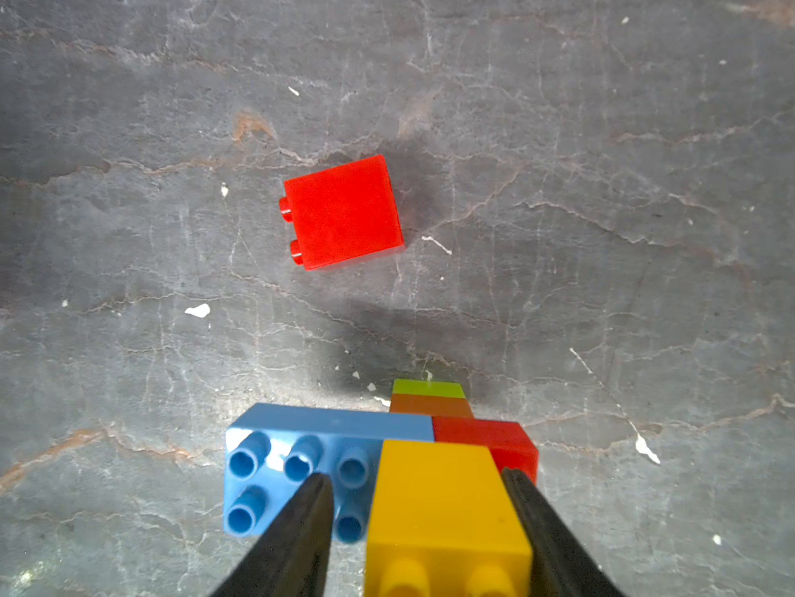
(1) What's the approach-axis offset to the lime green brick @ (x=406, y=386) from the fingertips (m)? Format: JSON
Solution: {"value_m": 0.055}
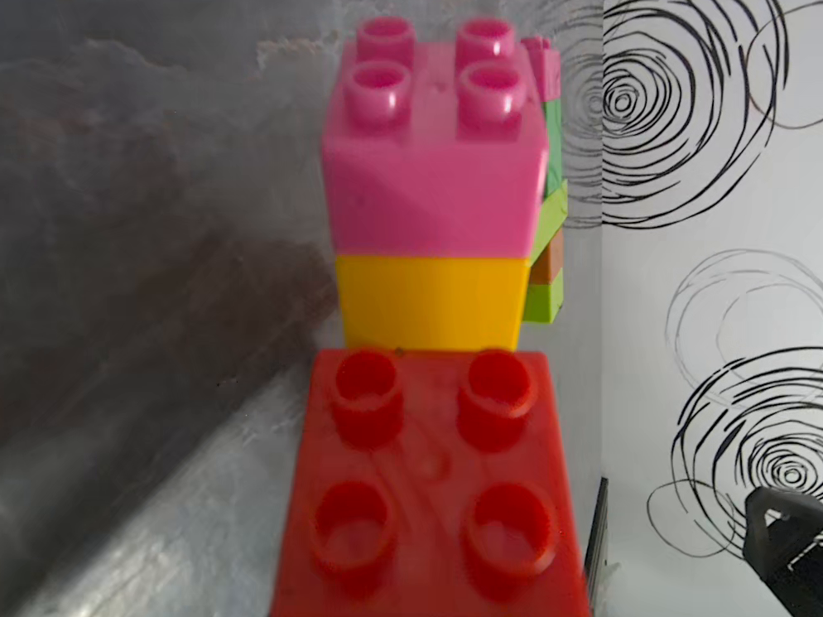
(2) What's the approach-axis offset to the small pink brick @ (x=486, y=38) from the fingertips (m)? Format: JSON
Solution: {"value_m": 0.031}
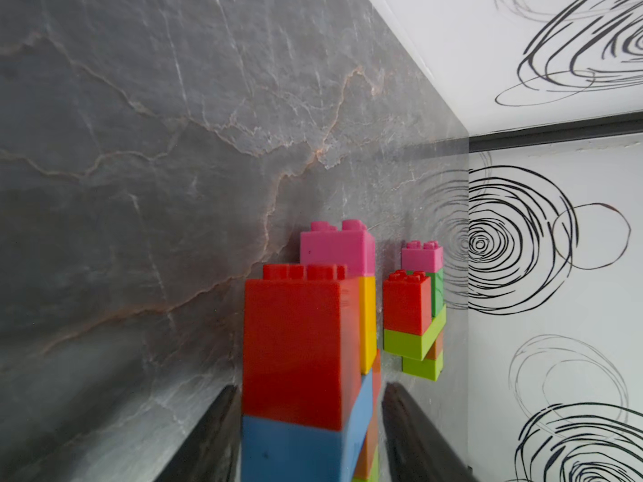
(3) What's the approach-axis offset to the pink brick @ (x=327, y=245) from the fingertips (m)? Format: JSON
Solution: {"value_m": 0.058}
